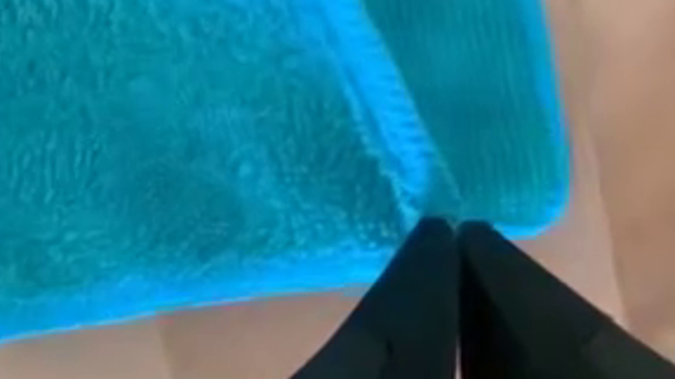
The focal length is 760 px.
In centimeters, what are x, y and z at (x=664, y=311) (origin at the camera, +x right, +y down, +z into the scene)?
(6.2, 2.3, 14.3)

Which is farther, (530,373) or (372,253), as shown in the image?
(372,253)

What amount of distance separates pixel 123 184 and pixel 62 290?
2.4cm

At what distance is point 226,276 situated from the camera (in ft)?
0.475

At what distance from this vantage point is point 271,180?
14.1 centimetres

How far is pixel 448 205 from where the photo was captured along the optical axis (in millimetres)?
135

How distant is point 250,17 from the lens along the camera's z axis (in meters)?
0.139

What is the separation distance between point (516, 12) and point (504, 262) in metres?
0.061

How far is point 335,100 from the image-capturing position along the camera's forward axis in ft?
0.453

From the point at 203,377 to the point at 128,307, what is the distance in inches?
0.87

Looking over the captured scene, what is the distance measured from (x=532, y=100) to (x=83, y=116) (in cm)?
8.4

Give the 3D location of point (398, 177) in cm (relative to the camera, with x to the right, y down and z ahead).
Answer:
(1.1, -0.2, 13.7)

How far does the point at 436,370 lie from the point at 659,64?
0.094m

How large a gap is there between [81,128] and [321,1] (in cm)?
5.1

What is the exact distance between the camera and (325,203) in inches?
5.49

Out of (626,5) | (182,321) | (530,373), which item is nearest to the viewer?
(530,373)

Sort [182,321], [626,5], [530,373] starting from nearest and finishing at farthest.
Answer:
[530,373], [626,5], [182,321]

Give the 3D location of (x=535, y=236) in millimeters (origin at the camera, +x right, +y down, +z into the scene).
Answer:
(38, 9, 144)

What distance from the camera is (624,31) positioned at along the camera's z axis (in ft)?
0.450

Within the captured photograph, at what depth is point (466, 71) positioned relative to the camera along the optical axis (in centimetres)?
13.8

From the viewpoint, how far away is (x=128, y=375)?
16.0 cm

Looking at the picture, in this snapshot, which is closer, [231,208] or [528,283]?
[528,283]

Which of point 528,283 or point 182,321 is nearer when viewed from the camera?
point 528,283
